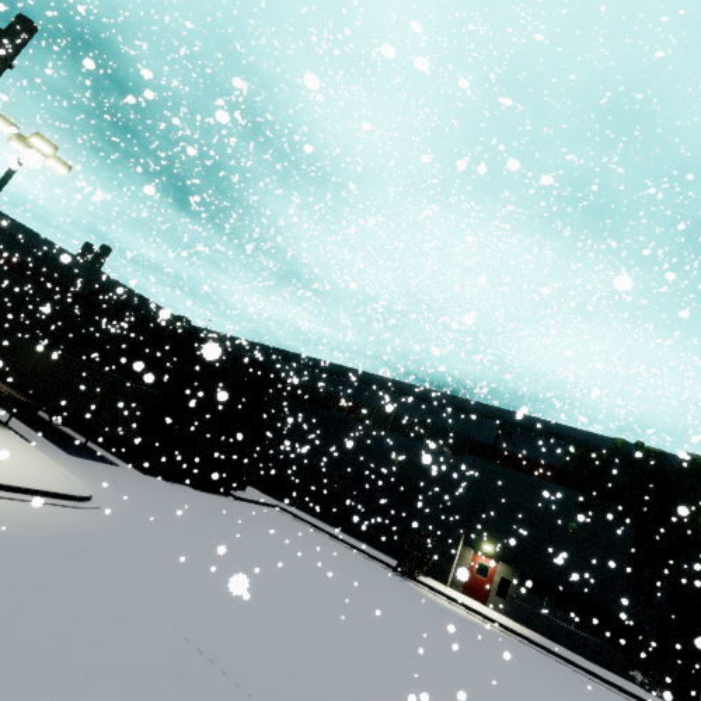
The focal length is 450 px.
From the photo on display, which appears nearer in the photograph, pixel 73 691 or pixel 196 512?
pixel 73 691

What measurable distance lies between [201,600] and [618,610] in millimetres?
20614

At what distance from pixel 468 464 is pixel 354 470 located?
8.22 m

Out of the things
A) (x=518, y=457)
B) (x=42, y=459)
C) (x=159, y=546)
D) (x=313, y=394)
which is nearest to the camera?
(x=159, y=546)

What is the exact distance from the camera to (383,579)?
2225 centimetres

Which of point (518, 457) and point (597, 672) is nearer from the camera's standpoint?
point (597, 672)

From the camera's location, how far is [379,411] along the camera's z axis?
108 feet

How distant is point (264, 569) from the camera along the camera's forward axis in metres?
16.2

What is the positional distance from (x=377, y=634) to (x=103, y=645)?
8.67 metres

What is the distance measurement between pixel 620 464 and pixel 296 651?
2070 cm

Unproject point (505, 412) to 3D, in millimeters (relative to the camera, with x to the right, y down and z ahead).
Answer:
(9923, 3984, 27893)

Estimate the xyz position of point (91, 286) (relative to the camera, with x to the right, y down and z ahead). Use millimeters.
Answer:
(-21575, -5390, 39630)

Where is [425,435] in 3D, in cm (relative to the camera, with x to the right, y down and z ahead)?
(521, 577, 3033)

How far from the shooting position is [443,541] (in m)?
26.9

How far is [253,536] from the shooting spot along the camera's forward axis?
20.5 metres

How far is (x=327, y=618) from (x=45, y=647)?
8.15m

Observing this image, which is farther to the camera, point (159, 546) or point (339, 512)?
point (339, 512)

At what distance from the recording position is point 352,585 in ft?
61.9

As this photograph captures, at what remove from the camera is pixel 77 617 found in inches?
347

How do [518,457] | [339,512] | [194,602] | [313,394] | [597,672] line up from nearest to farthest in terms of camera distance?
[194,602], [597,672], [518,457], [339,512], [313,394]

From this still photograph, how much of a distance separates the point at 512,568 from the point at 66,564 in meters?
21.8

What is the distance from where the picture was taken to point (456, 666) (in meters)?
14.0

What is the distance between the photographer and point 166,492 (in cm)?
2219
